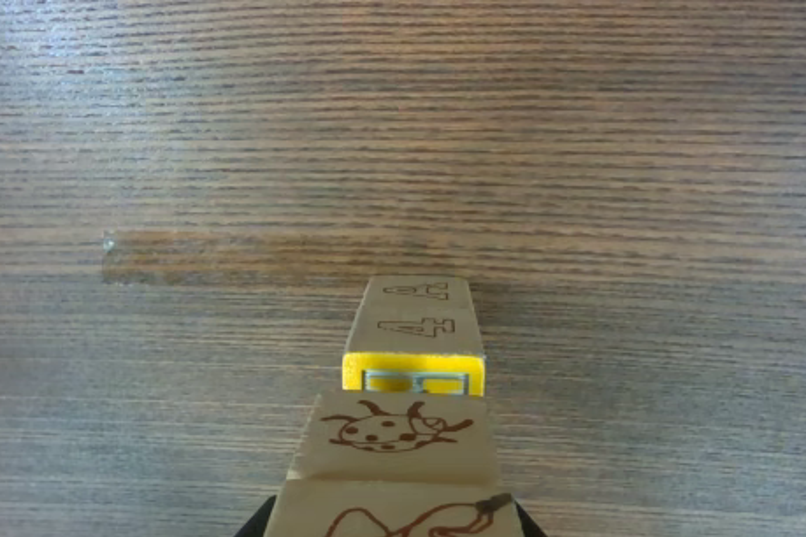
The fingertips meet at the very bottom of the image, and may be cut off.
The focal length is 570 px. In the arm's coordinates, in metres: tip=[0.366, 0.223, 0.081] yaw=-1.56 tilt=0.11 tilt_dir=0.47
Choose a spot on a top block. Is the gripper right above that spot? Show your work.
Top block: pixel (417, 350)
Where the gripper would land: (408, 330)
Offset right in the image ≈ 0.003 m
Offset up in the image ≈ 0.019 m, ignoring height (the point only appears below the landing spot because of the viewpoint)
Image right, in the arm's axes = (cos(yaw), sin(yaw)) = (cos(-1.56), sin(-1.56)) = (0.011, -1.000)
Image up, in the arm's axes = (-sin(yaw), cos(yaw)) = (1.000, 0.011)
Move = offset right * image right + offset up * image up = 0.003 * (0.011, -1.000) + 0.019 * (1.000, 0.011) = (0.019, -0.003) m
Target = tip + move = (0.366, 0.223) + (0.019, -0.003) = (0.385, 0.220) m
Length of the move = sqrt(0.019^2 + (-0.003)^2) = 0.019 m
Lined up (within 0.02 m)? 0.019 < 0.02, so yes
